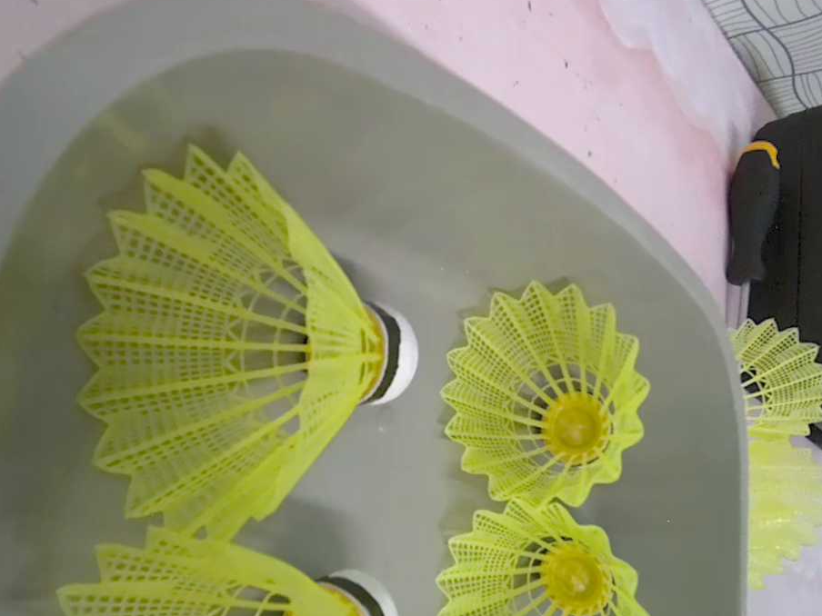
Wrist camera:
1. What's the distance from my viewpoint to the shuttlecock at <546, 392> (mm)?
199
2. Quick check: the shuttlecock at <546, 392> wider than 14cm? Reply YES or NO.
NO
